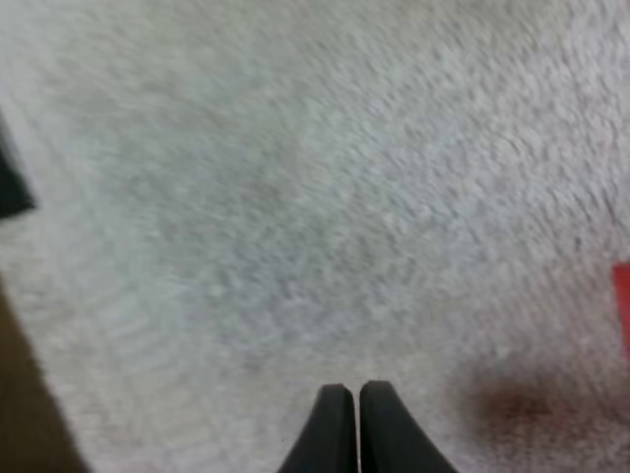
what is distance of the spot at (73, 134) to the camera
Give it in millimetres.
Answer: about 136 mm
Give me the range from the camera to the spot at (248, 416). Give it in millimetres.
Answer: about 133 mm
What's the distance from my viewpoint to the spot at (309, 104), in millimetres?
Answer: about 119 mm
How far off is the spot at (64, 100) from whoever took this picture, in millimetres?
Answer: about 136 mm
